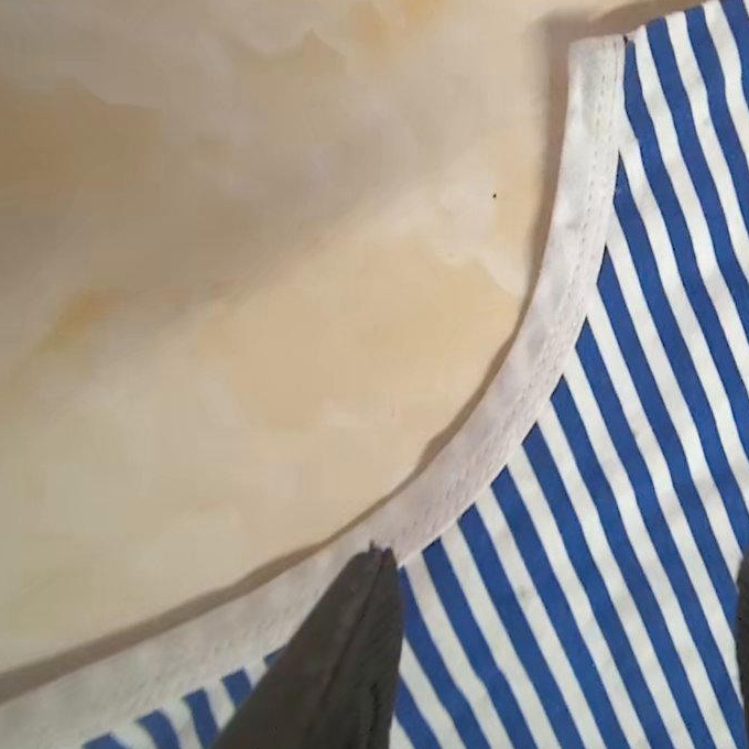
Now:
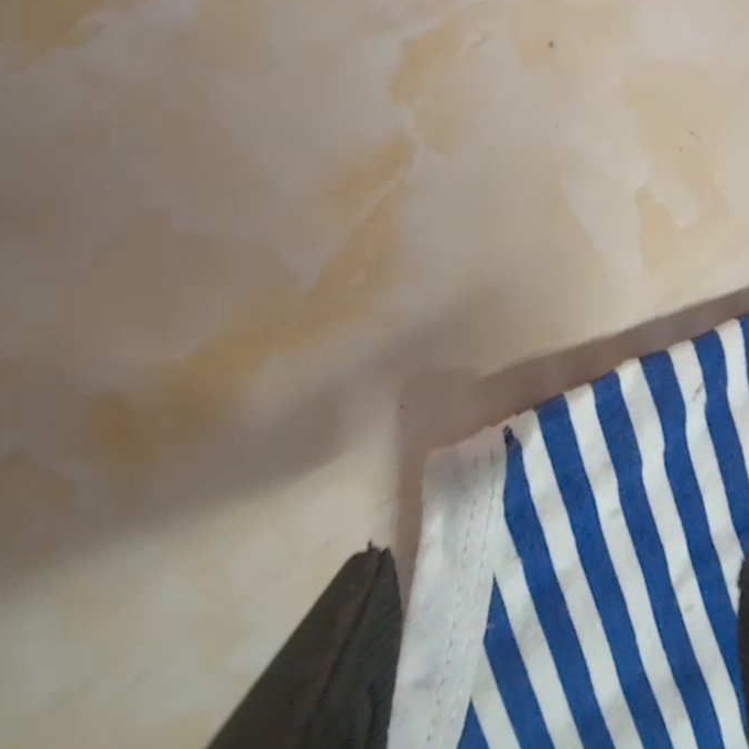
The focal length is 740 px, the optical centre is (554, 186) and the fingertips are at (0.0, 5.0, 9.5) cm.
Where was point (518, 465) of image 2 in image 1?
[633, 66]
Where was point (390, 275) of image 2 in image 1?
out of view
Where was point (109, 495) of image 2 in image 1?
[367, 68]
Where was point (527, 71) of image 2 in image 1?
out of view
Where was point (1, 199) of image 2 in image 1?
out of view
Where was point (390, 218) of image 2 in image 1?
out of view
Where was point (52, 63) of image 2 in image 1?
out of view
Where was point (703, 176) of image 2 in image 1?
out of view
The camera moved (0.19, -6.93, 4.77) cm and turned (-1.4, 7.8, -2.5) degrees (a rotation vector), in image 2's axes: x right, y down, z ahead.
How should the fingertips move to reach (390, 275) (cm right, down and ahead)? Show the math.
Match in image 1: out of view, so can't triangulate
Estimated depth ≈ 11.1 cm
Right of the camera = (x − centre x) × depth ÷ focal length = (390 − 554) × 11.1 ÷ 740 = -2.5 cm
Down from the camera = (y − centre y) × depth ÷ focal length = (275 − 186) × 11.1 ÷ 740 = 1.3 cm
From the fingertips = (right, down, depth) − fingertips = (-2.5, 1.3, 11.1) − (0.0, 5.0, 9.5) = (-2.5, -3.7, 1.6) cm
Between the fingers? no
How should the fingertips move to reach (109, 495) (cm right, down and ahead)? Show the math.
Match in image 1: (367, 68)
Lens distortion: small
With the camera's turn undone = (367, 68) rotated by (1.4, -7.8, 2.5) degrees = (260, 33)
Shift in y = 33 − 495 = -462 px
Pixels from centre = 33 − 186 = -153 px
Depth = (focal length × move down − pixels from centre × move ahead) ÷ shift = (740 × (-6.93) − (-153) × 4.77) ÷ (-462) = (-5128.2 − (-729.81)) ÷ (-462) = -4398.39 ÷ (-462) = 9.5 cm
Right of the camera ≈ -5.7 cm
Down from the camera ≈ 3.7 cm
From the fingertips = (right, down, depth) − fingertips = (-5.7, 3.7, 9.5) − (0.0, 5.0, 9.5) = (-5.7, -1.3, 0.0) cm
Between the fingers? no
